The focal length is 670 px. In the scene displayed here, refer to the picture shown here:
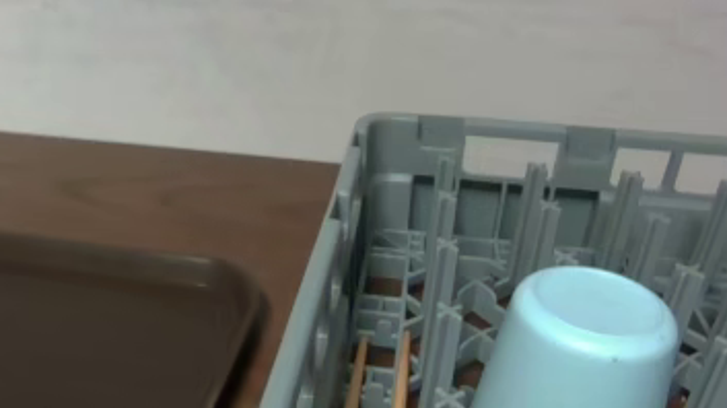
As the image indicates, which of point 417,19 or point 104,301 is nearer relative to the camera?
point 104,301

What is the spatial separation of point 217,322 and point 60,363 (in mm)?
94

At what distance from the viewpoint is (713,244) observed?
0.437 meters

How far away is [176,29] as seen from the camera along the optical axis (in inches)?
23.54

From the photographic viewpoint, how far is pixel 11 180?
562 mm

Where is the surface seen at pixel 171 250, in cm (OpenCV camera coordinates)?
(-14.1, 3.4, 47.8)

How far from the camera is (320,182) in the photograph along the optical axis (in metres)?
0.595

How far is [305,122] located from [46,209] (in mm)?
240

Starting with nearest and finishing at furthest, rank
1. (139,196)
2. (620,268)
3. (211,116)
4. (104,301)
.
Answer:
(104,301)
(620,268)
(139,196)
(211,116)

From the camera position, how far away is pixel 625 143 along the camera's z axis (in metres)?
0.447

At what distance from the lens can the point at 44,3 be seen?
602mm

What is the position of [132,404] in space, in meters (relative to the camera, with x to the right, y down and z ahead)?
(-0.121, 0.105, 0.332)

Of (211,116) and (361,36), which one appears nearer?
(361,36)

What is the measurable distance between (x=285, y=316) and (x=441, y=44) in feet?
0.930

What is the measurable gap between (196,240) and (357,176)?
0.170 meters

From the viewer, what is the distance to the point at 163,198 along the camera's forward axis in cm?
54.8

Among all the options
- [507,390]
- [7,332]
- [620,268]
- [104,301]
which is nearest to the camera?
[507,390]

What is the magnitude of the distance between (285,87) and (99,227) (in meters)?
0.211

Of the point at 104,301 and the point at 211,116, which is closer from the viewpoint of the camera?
the point at 104,301

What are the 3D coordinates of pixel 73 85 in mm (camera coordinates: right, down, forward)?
(-283, -116, 631)

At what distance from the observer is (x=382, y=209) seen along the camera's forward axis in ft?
1.540

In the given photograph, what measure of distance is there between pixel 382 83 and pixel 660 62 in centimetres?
22.0

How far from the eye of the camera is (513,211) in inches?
18.79
